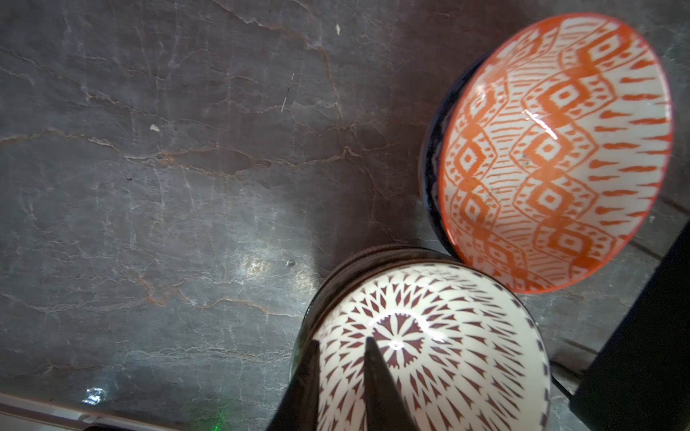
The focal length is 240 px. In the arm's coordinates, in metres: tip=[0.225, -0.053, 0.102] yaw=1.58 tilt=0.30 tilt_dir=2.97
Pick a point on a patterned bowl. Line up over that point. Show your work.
Patterned bowl: at (557, 146)
Spot straight below the gripper: (333, 261)
Error right in the picture ≈ 0.136 m
Error up in the picture ≈ 0.078 m
Picture right, in the arm's axes = (cos(yaw), sin(yaw)) = (cos(1.58), sin(1.58)) = (-0.009, 1.000)
Picture up, in the arm's axes = (-sin(yaw), cos(yaw)) = (-1.000, -0.009)
Move = error right × picture right + error up × picture up = 0.136 × (-0.009, 1.000) + 0.078 × (-1.000, -0.009) = (-0.079, 0.135) m
Goal = tip + move = (0.225, -0.053) + (-0.079, 0.135) = (0.146, 0.082) m
Distance to move = √((-0.079)² + 0.135²) = 0.156 m
Lined up before moving (within 0.02 m)? 0.156 ≥ 0.02, so no
